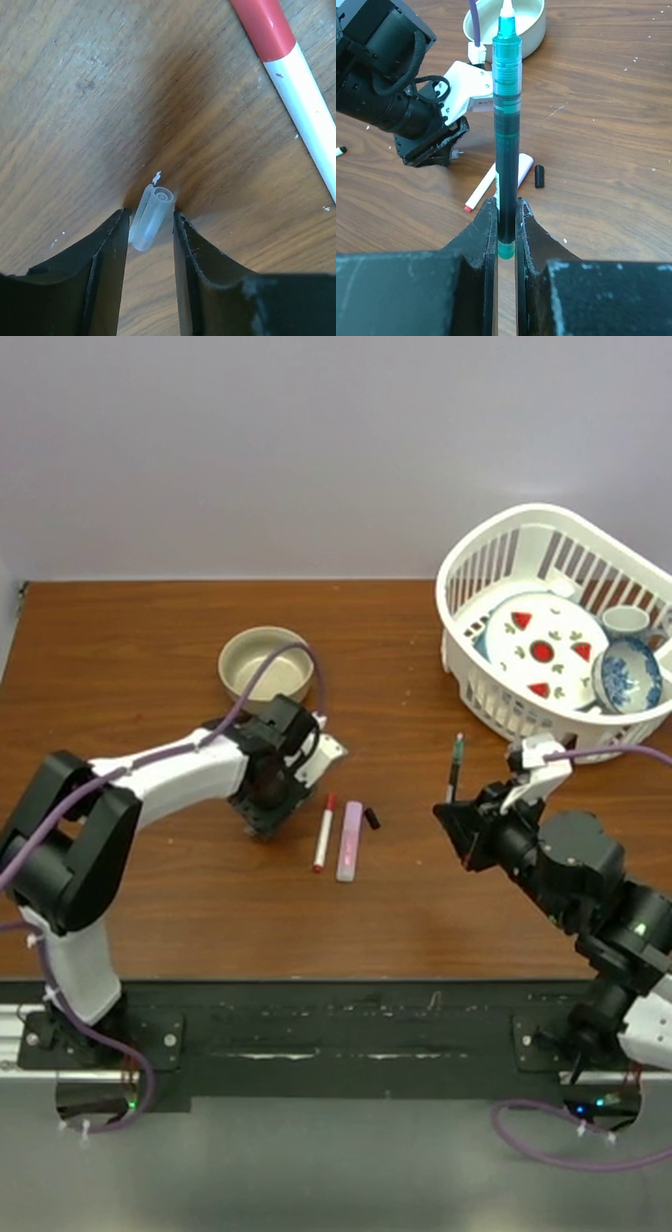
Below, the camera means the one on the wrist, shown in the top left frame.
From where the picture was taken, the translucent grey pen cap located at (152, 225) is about fifteen centimetres away.
